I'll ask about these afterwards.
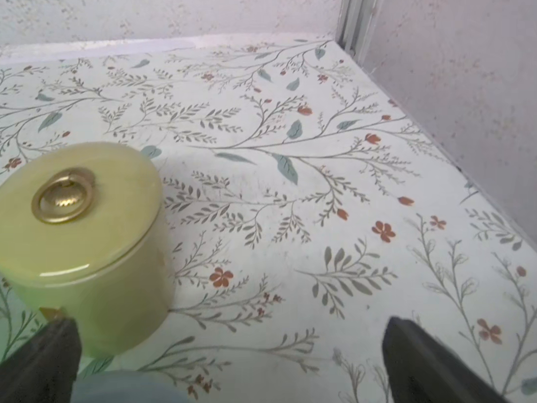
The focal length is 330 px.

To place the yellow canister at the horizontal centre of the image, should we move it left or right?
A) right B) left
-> A
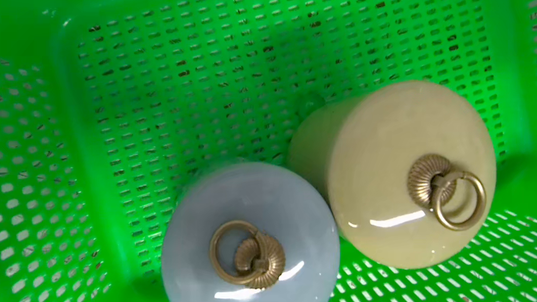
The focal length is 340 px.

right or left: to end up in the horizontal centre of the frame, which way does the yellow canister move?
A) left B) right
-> A
